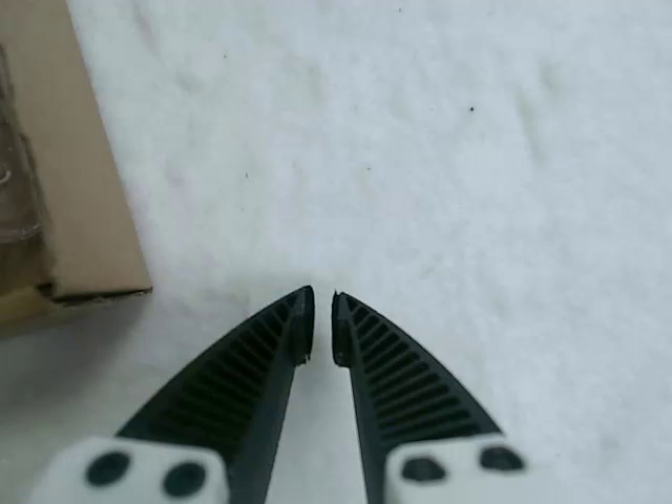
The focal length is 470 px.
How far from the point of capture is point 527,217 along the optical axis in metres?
0.174

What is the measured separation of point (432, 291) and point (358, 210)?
0.129ft

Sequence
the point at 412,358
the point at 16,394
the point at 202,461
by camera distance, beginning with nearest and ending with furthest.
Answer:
the point at 202,461 → the point at 412,358 → the point at 16,394

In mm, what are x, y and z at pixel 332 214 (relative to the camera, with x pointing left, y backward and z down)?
(5, -171, -14)

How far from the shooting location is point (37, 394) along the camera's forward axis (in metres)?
0.162

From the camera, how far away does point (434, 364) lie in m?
0.108

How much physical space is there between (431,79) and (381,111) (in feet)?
0.075

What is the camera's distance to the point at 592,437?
16.8 cm

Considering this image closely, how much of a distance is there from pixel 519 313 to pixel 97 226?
0.141m

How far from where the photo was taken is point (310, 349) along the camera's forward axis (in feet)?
0.448

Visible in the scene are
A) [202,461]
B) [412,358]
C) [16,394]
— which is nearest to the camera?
[202,461]

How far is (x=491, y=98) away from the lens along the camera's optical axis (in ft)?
0.582

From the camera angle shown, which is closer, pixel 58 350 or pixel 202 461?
pixel 202 461

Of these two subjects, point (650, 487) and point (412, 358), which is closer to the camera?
point (412, 358)

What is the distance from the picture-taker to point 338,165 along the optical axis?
172mm

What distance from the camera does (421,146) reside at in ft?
0.571

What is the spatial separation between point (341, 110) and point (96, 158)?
3.33 inches

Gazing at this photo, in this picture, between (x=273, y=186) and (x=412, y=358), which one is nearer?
(x=412, y=358)

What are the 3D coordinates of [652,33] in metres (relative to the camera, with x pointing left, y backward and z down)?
(-0.119, -0.182, -0.085)

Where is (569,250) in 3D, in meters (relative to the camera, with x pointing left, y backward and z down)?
(-0.082, -0.174, -0.001)

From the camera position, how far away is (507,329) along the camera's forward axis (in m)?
0.170

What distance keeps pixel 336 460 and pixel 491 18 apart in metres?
0.172
